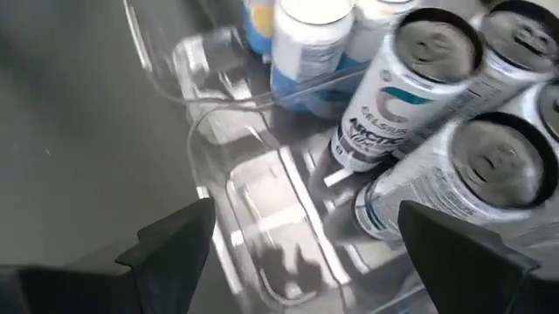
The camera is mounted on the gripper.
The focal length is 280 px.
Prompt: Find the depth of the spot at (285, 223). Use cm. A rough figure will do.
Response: 28

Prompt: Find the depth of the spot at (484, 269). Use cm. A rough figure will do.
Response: 7

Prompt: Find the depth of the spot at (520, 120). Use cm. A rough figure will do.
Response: 15

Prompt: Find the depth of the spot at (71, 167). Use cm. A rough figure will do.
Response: 29

